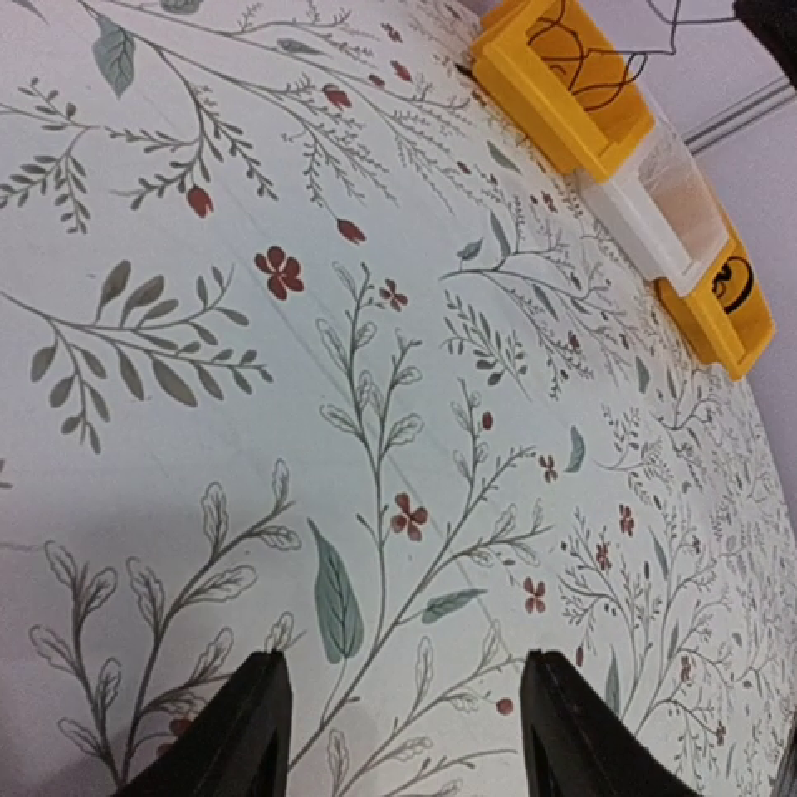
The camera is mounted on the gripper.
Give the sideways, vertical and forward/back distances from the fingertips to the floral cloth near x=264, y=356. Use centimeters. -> Left: 3.7 cm, up: 3.3 cm, forward: 7.1 cm
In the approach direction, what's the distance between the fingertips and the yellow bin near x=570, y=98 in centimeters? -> 31.0 cm
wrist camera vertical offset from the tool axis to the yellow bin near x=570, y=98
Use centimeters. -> Up: 11.9 cm
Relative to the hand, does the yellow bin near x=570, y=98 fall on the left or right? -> Right
